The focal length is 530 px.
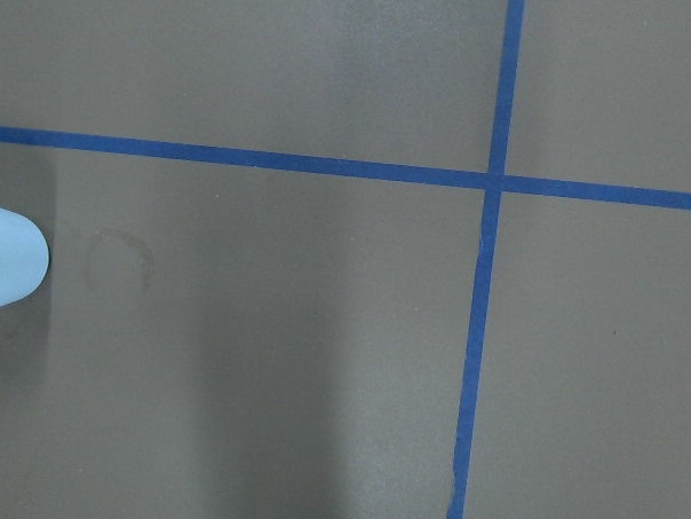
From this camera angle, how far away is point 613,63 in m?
0.32

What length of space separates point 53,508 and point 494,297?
1.049 ft

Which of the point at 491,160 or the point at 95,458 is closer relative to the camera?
the point at 491,160

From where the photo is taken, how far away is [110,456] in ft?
1.13

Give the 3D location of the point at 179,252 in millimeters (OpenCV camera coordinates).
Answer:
(-106, -4, 337)

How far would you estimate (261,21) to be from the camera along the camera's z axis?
0.33 metres

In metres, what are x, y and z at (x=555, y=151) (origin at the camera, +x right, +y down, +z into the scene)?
(0.128, -0.066, 0.322)

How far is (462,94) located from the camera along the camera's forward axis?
1.060ft

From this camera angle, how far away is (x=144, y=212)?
0.34 meters

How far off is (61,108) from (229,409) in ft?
0.72

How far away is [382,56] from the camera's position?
0.33 meters

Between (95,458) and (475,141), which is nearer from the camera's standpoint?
(475,141)

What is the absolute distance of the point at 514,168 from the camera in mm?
323

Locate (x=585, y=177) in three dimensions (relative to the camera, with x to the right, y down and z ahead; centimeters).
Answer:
(14.6, -5.0, 32.1)

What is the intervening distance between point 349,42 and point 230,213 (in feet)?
0.42

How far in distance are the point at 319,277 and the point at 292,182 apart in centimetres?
6.2

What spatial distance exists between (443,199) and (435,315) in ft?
0.24

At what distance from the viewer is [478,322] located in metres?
0.33

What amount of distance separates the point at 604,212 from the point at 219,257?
24.1 cm

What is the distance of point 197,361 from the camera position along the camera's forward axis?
339 mm
